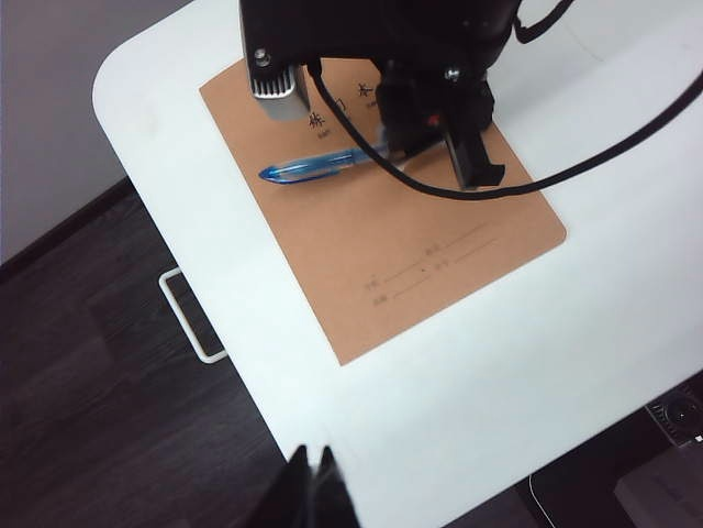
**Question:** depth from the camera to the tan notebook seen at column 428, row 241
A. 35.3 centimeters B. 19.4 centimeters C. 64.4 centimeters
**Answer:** A. 35.3 centimeters

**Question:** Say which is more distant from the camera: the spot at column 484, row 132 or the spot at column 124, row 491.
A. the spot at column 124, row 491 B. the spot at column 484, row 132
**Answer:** A. the spot at column 124, row 491

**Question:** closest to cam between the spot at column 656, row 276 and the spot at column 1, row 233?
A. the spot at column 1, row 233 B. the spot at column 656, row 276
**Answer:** B. the spot at column 656, row 276

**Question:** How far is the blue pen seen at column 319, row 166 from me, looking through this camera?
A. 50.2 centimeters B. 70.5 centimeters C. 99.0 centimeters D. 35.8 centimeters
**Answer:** D. 35.8 centimeters

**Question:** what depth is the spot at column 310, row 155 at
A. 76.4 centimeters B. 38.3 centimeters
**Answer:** B. 38.3 centimeters

